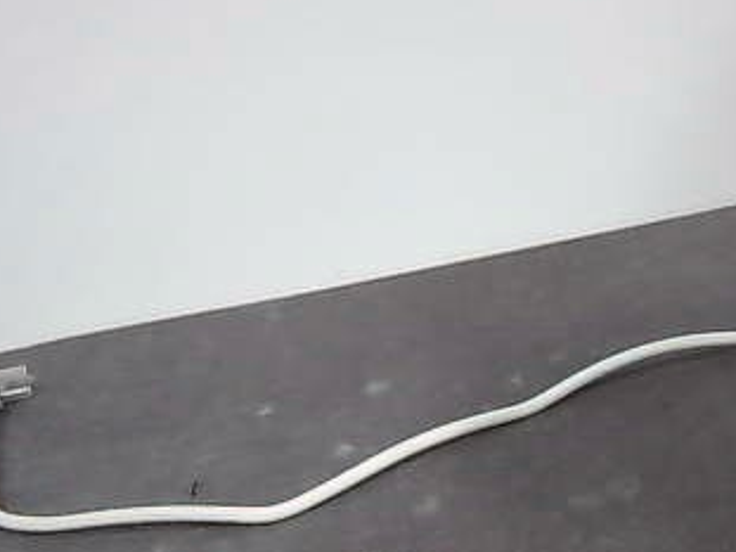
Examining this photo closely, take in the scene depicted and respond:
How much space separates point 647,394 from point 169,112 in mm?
396

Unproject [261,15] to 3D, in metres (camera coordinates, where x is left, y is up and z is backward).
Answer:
(0.070, 0.171, -0.735)

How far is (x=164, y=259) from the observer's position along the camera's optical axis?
30.90 inches

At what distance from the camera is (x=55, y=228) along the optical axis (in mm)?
775

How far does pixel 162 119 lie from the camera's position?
0.754m

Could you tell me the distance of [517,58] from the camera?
74.9cm

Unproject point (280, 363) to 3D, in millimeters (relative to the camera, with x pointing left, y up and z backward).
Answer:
(54, -54, -665)

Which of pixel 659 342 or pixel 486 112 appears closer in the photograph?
pixel 659 342

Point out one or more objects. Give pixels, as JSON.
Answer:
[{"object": "white power cord", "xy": [403, 441]}]

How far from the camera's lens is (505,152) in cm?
77.0

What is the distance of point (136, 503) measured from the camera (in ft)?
1.726

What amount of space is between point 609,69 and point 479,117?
0.094 metres

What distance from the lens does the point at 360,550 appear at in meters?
0.440

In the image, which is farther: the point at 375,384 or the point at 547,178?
the point at 547,178

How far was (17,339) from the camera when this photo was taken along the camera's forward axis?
802 millimetres

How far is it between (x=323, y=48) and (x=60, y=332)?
283 millimetres

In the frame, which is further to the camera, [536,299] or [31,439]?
[536,299]

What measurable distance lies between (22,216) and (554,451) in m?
0.452
